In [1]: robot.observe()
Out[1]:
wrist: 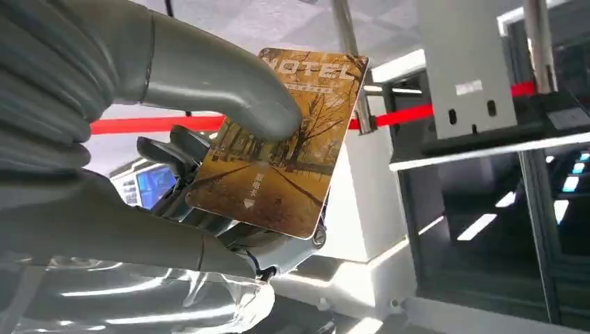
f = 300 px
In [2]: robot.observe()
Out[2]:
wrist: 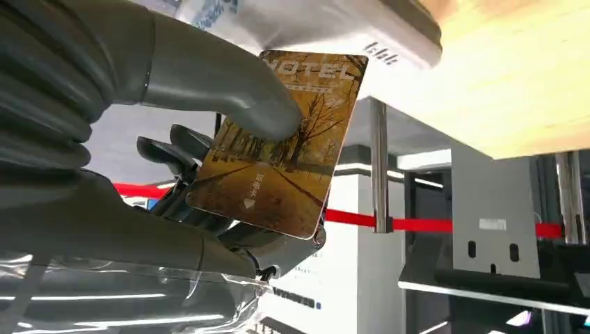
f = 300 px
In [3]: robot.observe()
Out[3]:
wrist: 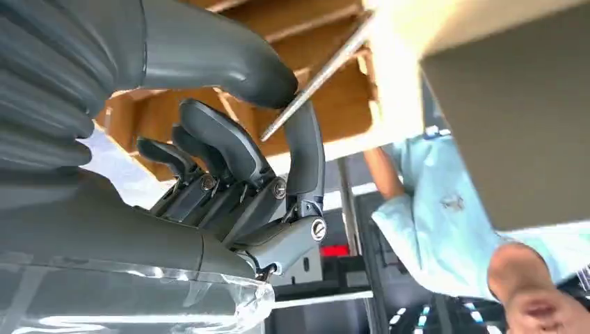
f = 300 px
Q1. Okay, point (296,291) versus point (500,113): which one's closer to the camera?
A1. Point (500,113)

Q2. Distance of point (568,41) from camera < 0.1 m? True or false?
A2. False

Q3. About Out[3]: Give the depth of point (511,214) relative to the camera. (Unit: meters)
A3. 0.19 m

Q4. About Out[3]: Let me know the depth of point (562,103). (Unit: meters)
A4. 0.23 m

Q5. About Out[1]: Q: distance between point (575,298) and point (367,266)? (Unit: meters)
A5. 1.89 m

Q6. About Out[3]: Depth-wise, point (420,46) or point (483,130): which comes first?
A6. Point (483,130)

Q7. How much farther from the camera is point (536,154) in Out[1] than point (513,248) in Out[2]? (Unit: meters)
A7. 1.94 m

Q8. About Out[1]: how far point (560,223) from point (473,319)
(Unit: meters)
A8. 1.23 m

